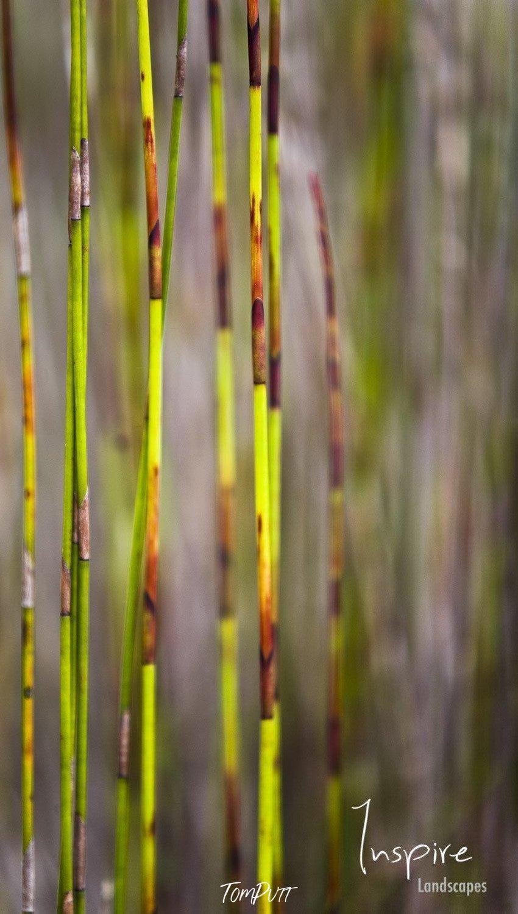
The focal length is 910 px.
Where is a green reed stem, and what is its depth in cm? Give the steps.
Pixel: (260, 474)
Edge pixels: (254, 0), (267, 908)
Size in pixels = sqrt((267 - 254)^2 + (908 - 0)^2) = 908 px
Actual size ≈ 23.1 cm
Distance = focal length * actual size / size in pixels = 910 * 23.1 / 908 = 23.2 cm
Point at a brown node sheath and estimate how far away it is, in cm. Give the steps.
Pixel: (222, 264)
Edge pixels: (219, 203), (224, 328)
Size in pixels = sqrt((224 - 219)^2 + (328 - 203)^2) = 125 px
Actual size ≈ 3.8 cm
Distance = focal length * actual size / size in pixels = 910 * 3.8 / 125 = 27.7 cm
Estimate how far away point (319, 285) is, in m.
0.28
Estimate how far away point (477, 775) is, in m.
0.28
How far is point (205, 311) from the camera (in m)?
0.28
